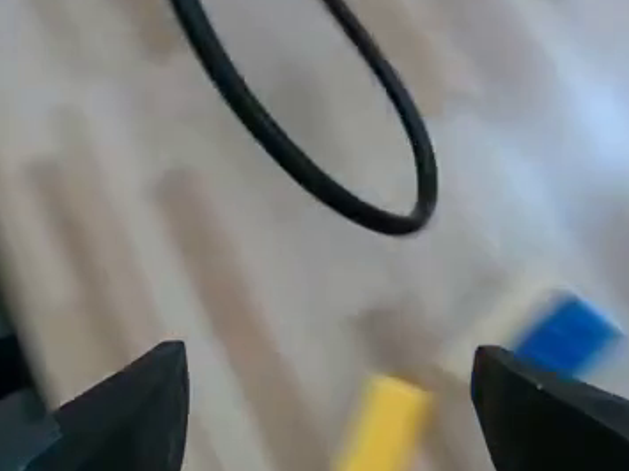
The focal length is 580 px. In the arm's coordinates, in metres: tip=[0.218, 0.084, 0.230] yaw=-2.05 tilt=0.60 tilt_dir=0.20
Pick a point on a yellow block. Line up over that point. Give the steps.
Yellow block: at (380, 434)
Spot straight below the gripper: (466, 341)
Error right in the image ≈ -0.043 m
Error up in the image ≈ -0.051 m
Image right, in the arm's axes = (cos(yaw), sin(yaw)) = (cos(-2.05), sin(-2.05)) = (-0.461, -0.887)
Image up, in the arm's axes = (-sin(yaw), cos(yaw)) = (0.887, -0.461)
Move = error right × image right + error up × image up = -0.043 × (-0.461, -0.887) + (-0.051) × (0.887, -0.461) = (-0.025, 0.062) m
Goal = tip + move = (0.218, 0.084) + (-0.025, 0.062) = (0.193, 0.146) m
Distance to move = √((-0.025)² + 0.062²) = 0.067 m
Lined up before moving (within 0.02 m)? 0.067 ≥ 0.02, so no
